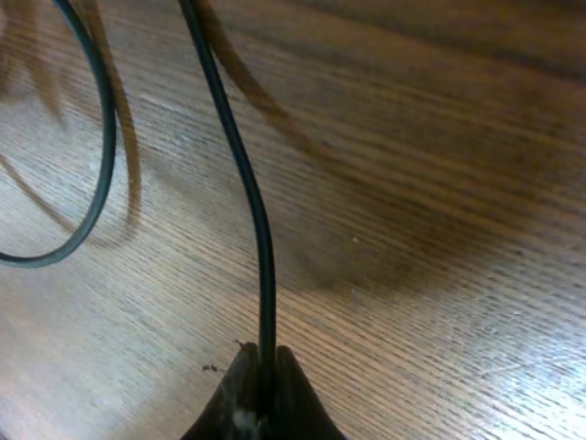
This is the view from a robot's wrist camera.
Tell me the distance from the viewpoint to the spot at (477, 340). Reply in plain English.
Looks like 9.3 centimetres.
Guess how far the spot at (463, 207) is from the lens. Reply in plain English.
8.6 centimetres.
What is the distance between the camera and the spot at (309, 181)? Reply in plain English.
Roughly 10.1 centimetres.
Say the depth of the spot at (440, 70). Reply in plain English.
Estimated at 8.0 centimetres.
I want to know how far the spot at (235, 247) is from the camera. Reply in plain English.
Around 11.8 centimetres.
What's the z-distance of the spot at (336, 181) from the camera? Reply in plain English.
9.7 centimetres or so.
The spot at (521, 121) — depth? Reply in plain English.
The depth is 7.6 centimetres.
